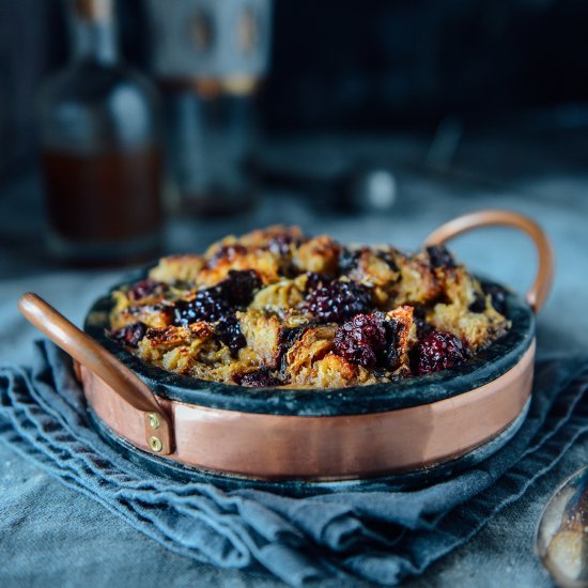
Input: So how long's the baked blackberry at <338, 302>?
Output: 0.026 m
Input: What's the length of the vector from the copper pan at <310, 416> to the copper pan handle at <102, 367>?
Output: 0.074 m
